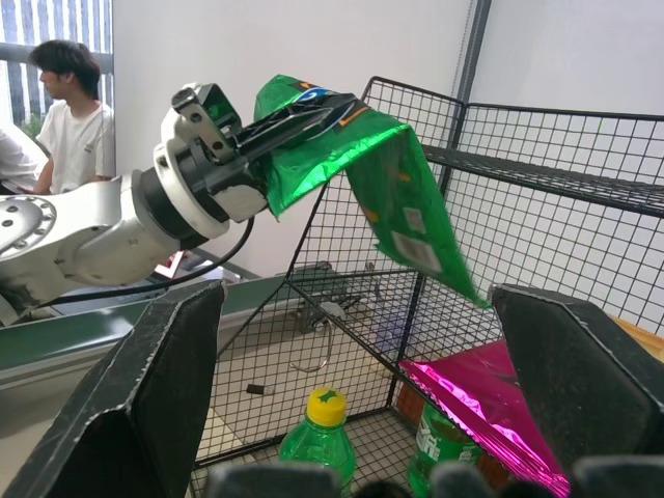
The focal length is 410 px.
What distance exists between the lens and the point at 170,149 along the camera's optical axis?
8.54 inches

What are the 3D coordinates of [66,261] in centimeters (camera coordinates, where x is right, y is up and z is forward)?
(-14.4, -0.6, 22.0)

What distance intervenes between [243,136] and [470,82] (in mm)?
661

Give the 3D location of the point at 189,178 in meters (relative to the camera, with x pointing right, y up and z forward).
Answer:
(-0.076, 0.038, 0.218)

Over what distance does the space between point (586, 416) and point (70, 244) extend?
0.237m

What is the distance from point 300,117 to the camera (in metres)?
0.208

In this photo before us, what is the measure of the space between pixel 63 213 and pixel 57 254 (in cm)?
2.4

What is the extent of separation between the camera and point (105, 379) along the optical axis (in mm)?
62

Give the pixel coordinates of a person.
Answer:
(57, 109)

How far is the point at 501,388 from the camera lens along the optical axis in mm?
213

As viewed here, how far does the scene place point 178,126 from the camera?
217 millimetres

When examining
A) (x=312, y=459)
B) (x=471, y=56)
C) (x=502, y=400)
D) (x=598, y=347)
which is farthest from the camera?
(x=471, y=56)

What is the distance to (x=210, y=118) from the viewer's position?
0.650 feet

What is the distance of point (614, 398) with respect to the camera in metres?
0.064

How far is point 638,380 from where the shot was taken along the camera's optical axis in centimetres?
6.1

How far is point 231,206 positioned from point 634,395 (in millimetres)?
198

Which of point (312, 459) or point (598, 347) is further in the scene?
point (312, 459)
